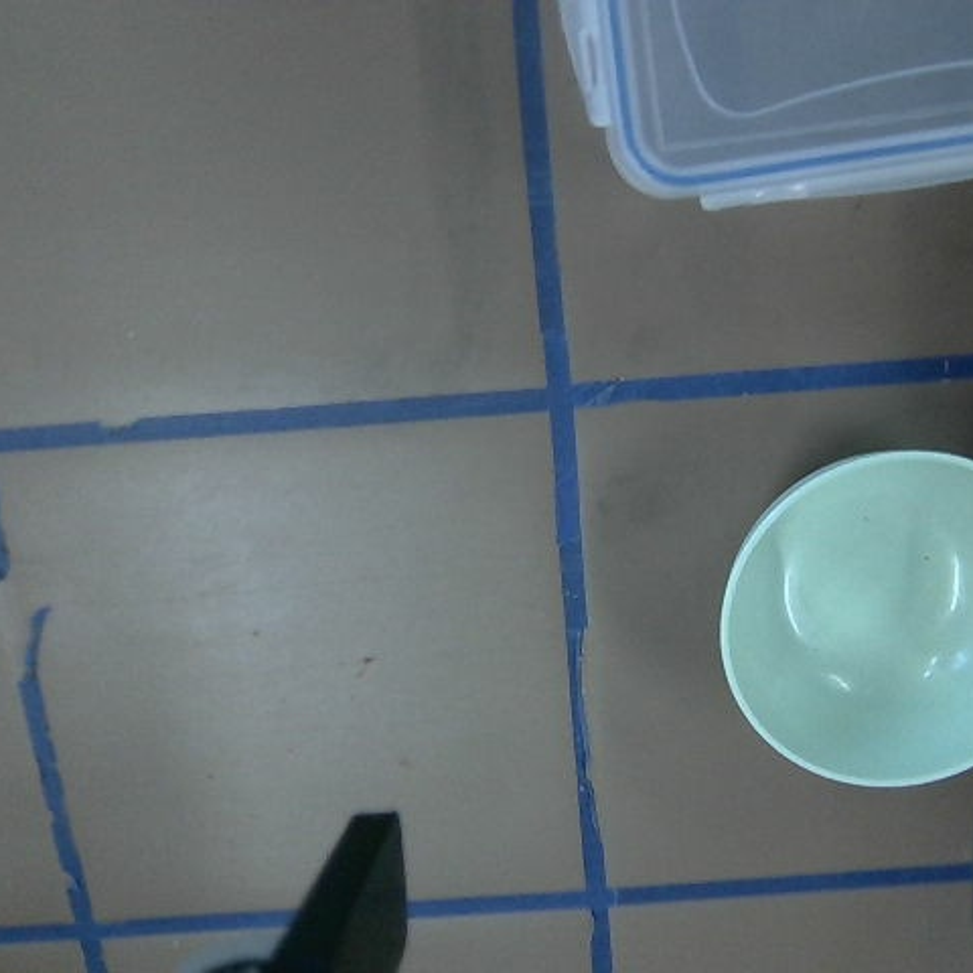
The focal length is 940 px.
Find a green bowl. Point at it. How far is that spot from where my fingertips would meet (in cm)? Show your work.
Where the fingertips would meet: at (683, 826), depth ≈ 16.0 cm
Green bowl: at (899, 621), depth ≈ 40.5 cm
Forward = object depth - fingertip depth = 40.5 - 16.0 = 24.5 cm
Right of the fingertips ≈ 11.0 cm
Down from the fingertips ≈ 0.0 cm
Total distance = √(forward² + right² + down²) = √(24.5² + 11.0² + 0.0²) = 26.9 cm
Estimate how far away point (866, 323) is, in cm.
38.0
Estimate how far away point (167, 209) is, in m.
0.37
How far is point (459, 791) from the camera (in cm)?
43.0
